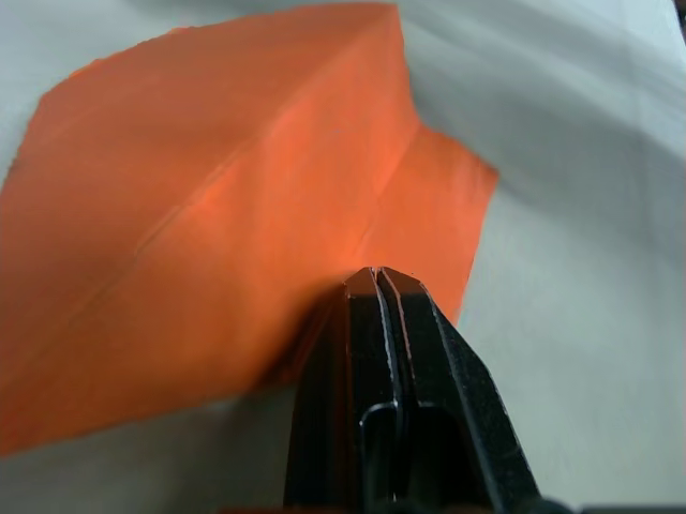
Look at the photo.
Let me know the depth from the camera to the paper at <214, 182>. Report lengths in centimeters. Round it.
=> It's 7 cm away.
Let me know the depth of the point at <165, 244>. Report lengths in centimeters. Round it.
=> It's 7 cm away.
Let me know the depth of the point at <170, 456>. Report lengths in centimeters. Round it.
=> It's 7 cm away.
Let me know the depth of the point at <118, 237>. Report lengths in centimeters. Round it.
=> It's 7 cm away.
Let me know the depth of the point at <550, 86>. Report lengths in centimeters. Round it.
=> It's 21 cm away.
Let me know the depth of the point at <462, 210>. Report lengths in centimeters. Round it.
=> It's 13 cm away.
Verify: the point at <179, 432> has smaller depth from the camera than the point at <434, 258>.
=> Yep.
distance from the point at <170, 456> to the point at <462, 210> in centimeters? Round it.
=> I get 10 cm.
